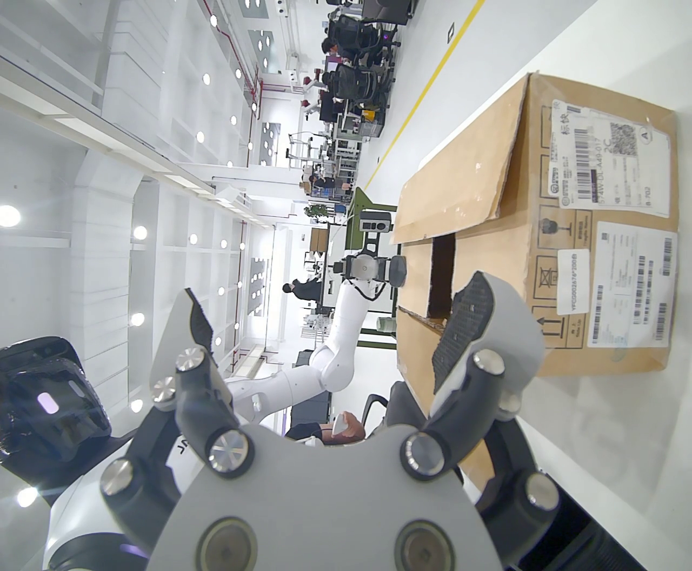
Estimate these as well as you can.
> Along the viewing direction, how far away is the box at pixel (594, 216) (m)?
0.18 m
> How much is the distance from the box at pixel (594, 216) to point (274, 183) (m)?
5.55 m
> Estimate the camera's range to point (150, 258). Measure in m.
4.09 m
> Point (603, 380) and point (547, 143): which is further from the camera?
point (603, 380)
